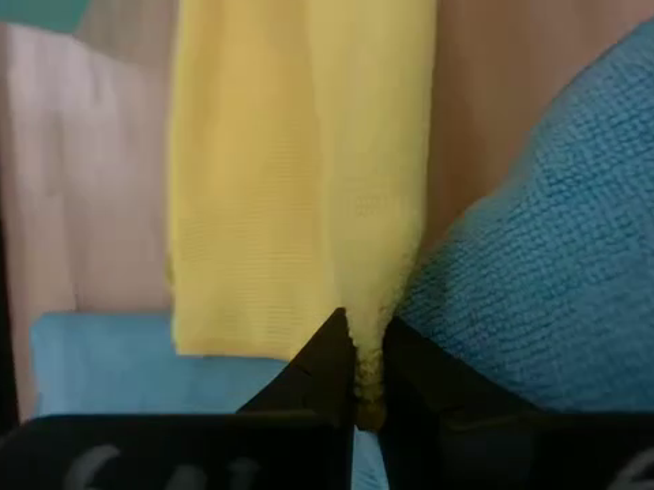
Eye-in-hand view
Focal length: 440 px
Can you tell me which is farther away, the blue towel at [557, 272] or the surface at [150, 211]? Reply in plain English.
In terms of distance to the camera, between the blue towel at [557, 272] and the surface at [150, 211] the larger belongs to the surface at [150, 211].
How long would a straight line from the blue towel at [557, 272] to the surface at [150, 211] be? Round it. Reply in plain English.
Taking depth into account, the blue towel at [557, 272] and the surface at [150, 211] are 0.20 m apart.
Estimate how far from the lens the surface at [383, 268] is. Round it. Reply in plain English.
The surface at [383, 268] has a depth from the camera of 0.10 m.
